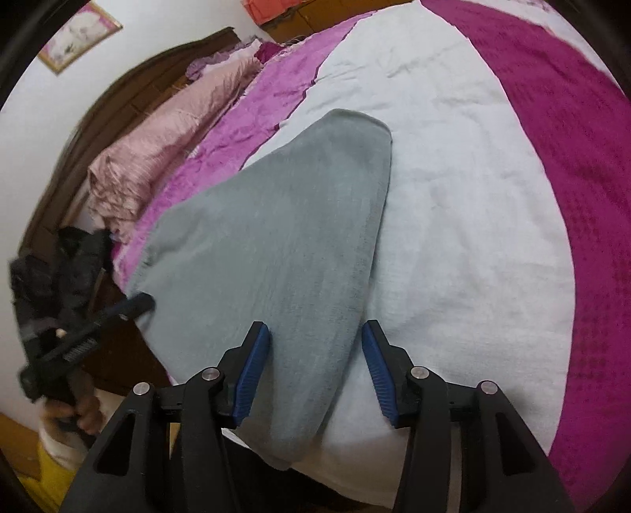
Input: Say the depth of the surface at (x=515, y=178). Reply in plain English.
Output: It's 8.4 cm away.
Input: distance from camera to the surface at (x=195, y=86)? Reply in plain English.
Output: That's 66.2 cm.
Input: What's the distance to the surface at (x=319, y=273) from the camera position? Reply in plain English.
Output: It's roughly 11.6 cm from the lens.
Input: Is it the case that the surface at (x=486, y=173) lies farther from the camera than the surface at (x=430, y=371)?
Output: yes
